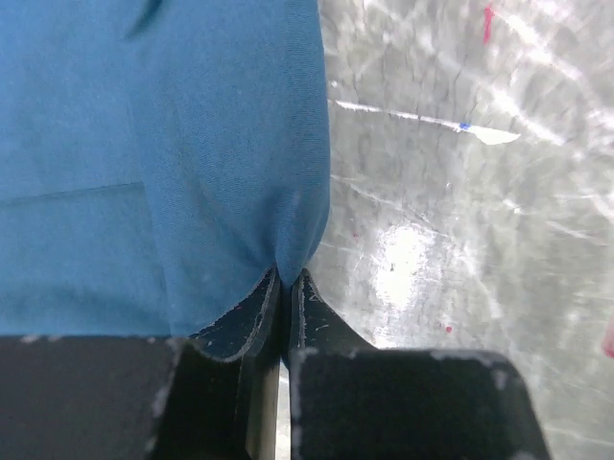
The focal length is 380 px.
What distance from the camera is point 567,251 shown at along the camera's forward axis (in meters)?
0.183

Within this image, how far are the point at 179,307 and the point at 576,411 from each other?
0.683ft

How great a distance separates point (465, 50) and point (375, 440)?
188 mm

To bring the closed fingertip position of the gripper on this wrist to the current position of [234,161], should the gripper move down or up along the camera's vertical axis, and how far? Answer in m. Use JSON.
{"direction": "up", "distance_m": 0.048}

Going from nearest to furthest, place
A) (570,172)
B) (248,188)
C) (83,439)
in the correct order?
(83,439), (248,188), (570,172)

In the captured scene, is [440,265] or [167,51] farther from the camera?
[440,265]

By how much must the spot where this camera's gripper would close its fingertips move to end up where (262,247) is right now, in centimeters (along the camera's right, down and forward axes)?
(-1.3, -1.1, 1.2)

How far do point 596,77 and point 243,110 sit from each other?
0.163 metres

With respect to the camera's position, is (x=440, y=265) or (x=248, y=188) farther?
(x=440, y=265)

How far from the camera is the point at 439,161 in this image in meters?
0.179

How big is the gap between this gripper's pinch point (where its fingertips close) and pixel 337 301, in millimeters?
47

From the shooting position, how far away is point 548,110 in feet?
0.573

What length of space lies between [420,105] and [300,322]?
13.0cm

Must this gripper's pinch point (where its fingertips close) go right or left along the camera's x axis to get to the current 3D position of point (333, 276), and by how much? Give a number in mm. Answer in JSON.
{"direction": "right", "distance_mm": 20}

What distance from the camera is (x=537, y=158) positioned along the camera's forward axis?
177mm

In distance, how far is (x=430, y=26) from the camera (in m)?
0.171

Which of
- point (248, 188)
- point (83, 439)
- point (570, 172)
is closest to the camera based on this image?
point (83, 439)

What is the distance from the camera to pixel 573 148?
17.7 centimetres

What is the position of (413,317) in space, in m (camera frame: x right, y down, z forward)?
(0.054, 0.043, 0.188)

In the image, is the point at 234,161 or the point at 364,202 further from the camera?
the point at 364,202

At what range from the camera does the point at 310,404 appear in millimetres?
30

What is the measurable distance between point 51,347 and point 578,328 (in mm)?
226

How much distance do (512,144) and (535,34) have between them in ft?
0.164

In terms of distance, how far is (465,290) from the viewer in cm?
18.6

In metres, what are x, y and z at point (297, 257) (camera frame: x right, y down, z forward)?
(-0.003, 0.009, 0.141)

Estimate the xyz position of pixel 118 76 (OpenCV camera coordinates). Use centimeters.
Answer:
(-8.5, -7.1, 16.8)

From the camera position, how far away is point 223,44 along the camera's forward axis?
0.157m
